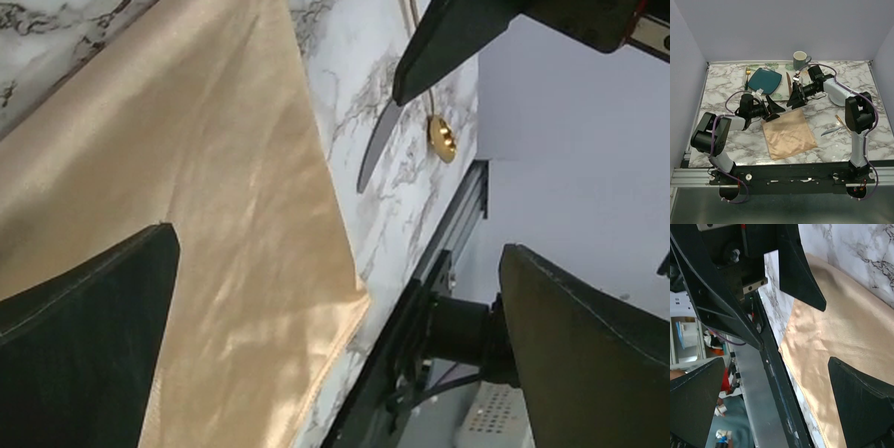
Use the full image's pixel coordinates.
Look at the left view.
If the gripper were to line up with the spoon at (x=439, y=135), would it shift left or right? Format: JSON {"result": "right"}
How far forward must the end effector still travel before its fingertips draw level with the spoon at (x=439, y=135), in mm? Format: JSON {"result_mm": 311}
